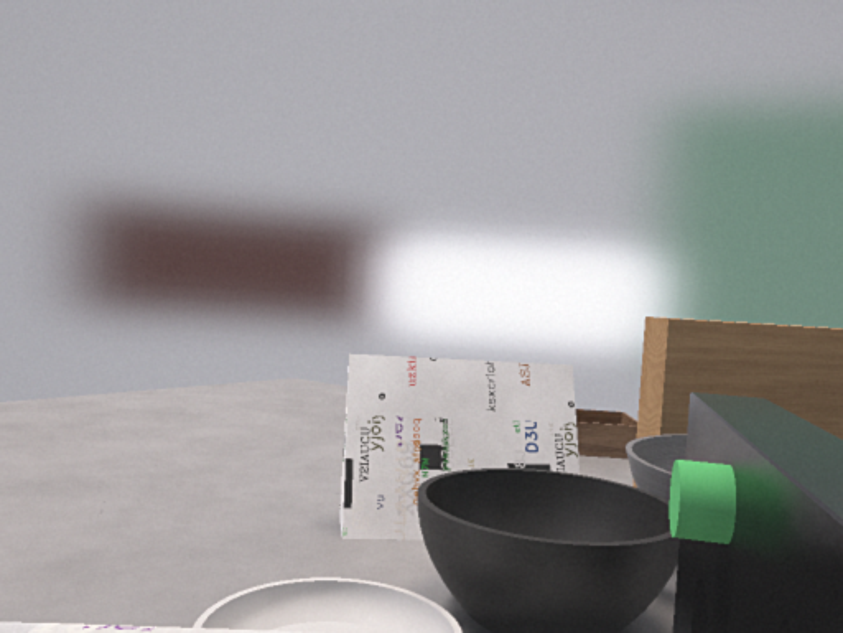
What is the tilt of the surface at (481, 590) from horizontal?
62°.
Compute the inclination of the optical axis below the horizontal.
2°.
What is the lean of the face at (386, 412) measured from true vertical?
22°.
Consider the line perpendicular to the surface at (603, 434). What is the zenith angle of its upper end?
90°.
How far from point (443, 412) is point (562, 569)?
16.0 cm.
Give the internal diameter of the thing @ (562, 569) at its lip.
9.8 cm.
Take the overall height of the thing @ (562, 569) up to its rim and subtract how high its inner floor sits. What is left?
3.9 cm.
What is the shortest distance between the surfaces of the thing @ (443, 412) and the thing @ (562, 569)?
4.2 cm.
